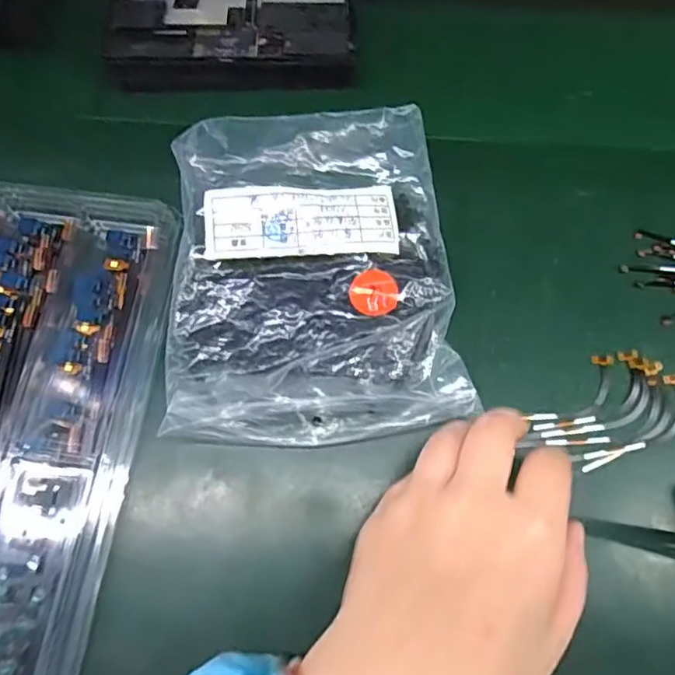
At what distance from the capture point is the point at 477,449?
223 mm

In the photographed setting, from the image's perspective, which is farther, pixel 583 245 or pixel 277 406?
pixel 583 245

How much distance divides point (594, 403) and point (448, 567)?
141 millimetres

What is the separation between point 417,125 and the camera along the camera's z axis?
32.6cm

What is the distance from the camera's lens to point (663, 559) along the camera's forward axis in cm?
26.5

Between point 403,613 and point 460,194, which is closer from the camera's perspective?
point 403,613

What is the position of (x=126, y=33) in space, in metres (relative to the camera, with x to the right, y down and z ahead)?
(-0.128, -0.184, 0.356)

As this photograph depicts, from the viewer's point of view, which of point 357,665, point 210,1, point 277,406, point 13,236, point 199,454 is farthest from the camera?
point 210,1

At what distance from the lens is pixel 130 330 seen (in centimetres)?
29.4

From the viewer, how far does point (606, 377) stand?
29.4 cm

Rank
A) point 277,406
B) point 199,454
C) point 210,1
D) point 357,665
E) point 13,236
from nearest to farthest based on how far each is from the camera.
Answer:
point 357,665
point 277,406
point 199,454
point 13,236
point 210,1

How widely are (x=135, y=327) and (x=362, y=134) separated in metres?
0.165

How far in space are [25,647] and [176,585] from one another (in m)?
0.062

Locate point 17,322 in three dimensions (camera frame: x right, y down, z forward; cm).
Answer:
(-15.5, -0.7, 28.5)

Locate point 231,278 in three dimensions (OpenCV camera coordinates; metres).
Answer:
(-0.053, -0.029, 0.293)

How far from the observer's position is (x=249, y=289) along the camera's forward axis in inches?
11.53

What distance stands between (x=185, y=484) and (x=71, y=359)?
8.3 centimetres

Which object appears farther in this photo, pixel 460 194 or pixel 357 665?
pixel 460 194

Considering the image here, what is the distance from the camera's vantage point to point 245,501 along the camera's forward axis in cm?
27.3

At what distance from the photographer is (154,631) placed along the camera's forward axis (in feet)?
0.840

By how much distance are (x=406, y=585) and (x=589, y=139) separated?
280 millimetres

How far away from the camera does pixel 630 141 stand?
343 millimetres

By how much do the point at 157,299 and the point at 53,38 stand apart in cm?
23.6
